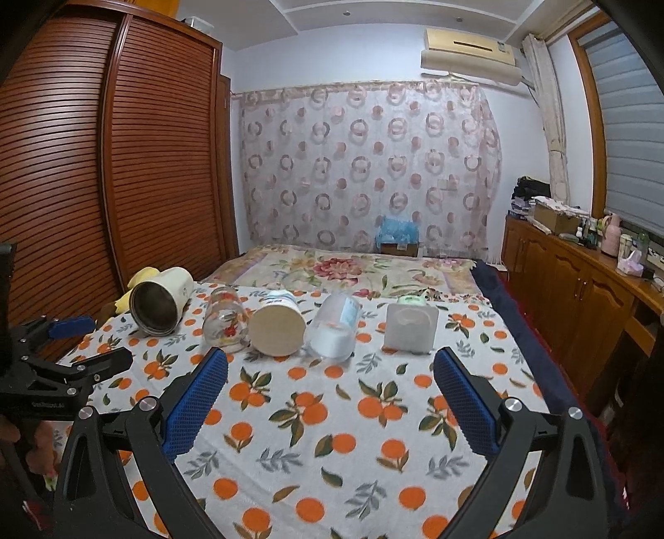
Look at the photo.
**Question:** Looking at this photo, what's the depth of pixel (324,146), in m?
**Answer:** That's 1.983 m.

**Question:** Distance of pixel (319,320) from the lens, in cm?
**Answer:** Around 29.0 cm.

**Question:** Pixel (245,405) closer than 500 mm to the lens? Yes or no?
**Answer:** yes

